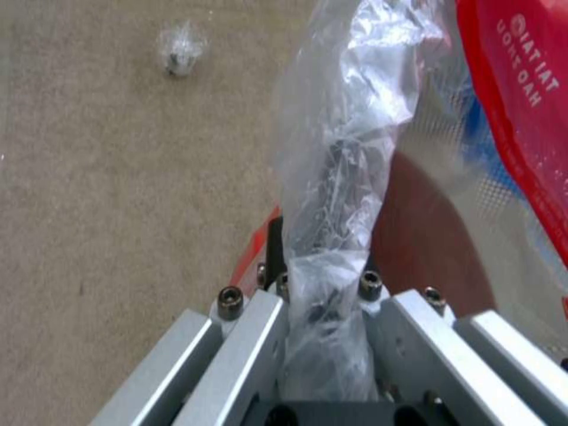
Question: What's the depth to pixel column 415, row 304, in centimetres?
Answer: 8.2

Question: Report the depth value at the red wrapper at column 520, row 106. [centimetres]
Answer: 9.4

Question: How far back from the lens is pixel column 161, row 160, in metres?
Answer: 0.501

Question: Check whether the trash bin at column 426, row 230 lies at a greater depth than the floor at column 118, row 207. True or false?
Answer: False

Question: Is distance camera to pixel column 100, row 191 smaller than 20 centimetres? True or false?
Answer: False

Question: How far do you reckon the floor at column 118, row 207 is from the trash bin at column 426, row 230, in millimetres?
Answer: 433

